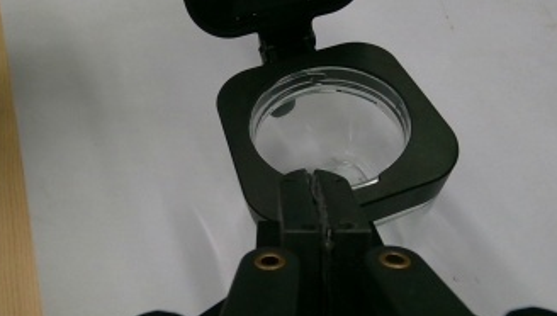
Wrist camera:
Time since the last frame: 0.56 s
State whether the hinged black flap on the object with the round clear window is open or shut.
Open
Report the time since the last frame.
0.56 s
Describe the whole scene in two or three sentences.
A black gripper reaches in from the bottom of the view toward a dark, rounded-square object with a round clear window and a hinged flap. The object is on a plain white or pale grey surface. A strip of light wood-coloured material runs along the left edge.
Distance of the point at [394, 65] from the lens (cm)? Roughly is fine.
Depth: 14 cm.
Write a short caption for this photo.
Black gripper at a clear-windowed device
